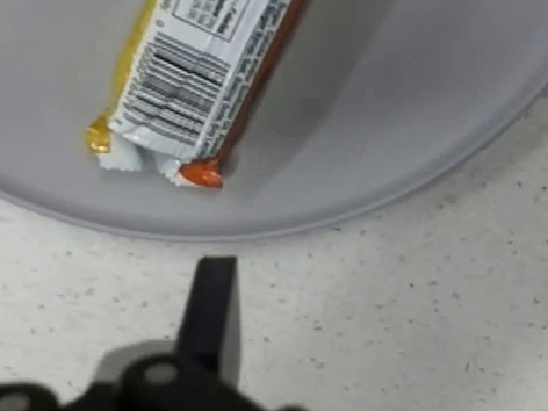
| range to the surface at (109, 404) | 0.117 meters |
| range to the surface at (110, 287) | 0.328 meters |
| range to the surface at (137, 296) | 0.330 meters |
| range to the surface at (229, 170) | 0.295 meters |
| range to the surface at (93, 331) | 0.339 meters |
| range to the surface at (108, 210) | 0.294 meters |
